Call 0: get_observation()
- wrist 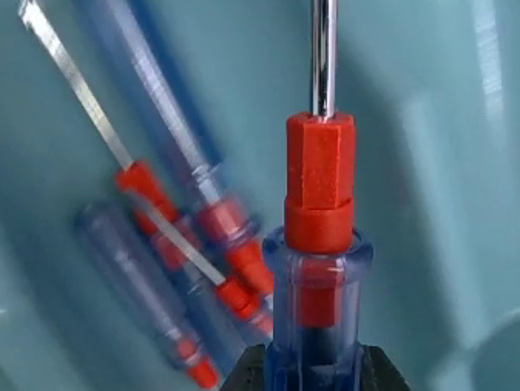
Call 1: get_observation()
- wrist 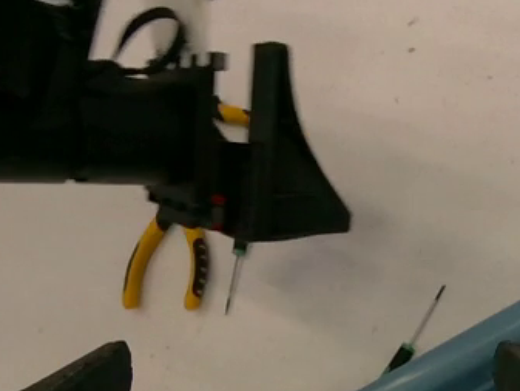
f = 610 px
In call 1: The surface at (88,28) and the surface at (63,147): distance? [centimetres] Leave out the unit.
5.8
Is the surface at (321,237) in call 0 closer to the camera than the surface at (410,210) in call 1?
yes
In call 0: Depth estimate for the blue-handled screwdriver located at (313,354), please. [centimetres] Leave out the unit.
11.9
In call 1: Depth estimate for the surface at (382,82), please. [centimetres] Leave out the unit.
49.9
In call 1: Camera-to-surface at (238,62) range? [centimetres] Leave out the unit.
57.2
